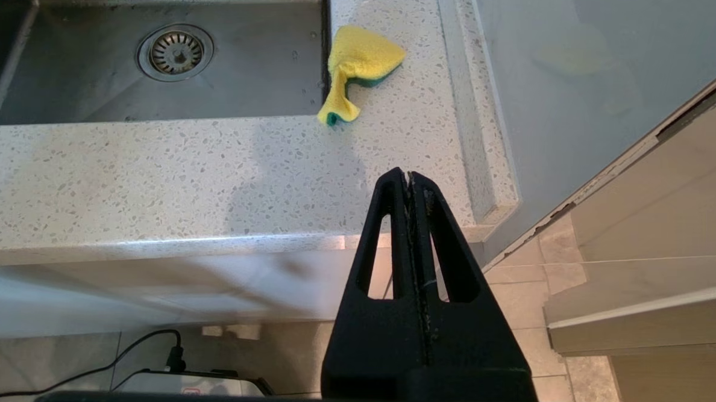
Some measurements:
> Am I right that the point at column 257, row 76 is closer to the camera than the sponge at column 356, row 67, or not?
No
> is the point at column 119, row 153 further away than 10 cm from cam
Yes
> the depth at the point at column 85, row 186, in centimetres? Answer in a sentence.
The point at column 85, row 186 sits 30.3 cm from the camera.
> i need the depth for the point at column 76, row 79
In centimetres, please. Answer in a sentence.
From the viewpoint of this photo, the point at column 76, row 79 is 59.6 cm away.
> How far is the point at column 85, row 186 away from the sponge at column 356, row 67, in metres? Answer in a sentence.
The estimated distance from the sponge at column 356, row 67 to the point at column 85, row 186 is 0.232 m.
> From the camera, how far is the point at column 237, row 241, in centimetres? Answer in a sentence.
Relative to the camera, the point at column 237, row 241 sits at a depth of 29.0 cm.
